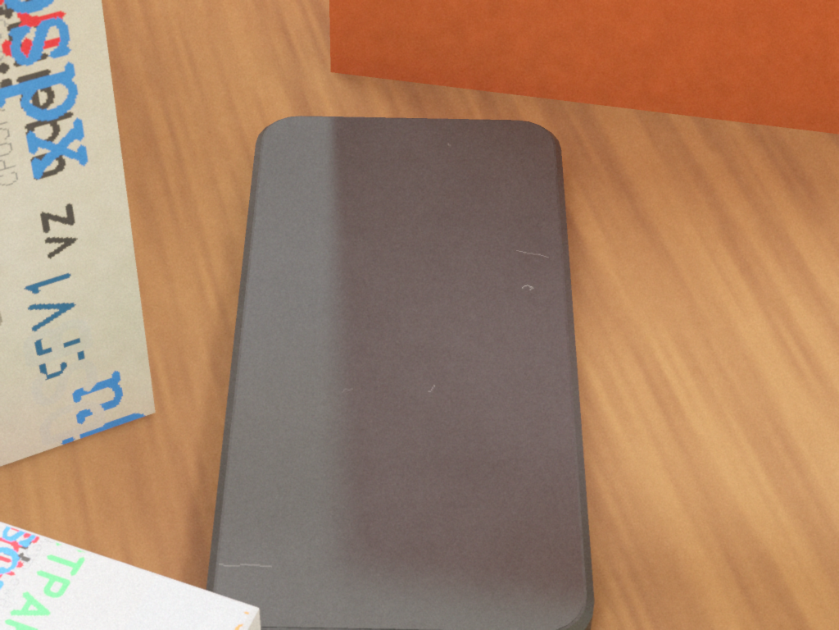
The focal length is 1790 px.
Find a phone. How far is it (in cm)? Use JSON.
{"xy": [405, 384], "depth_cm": 35.4}
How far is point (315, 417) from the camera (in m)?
0.347
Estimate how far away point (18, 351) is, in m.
0.329
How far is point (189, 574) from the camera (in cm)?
33.1
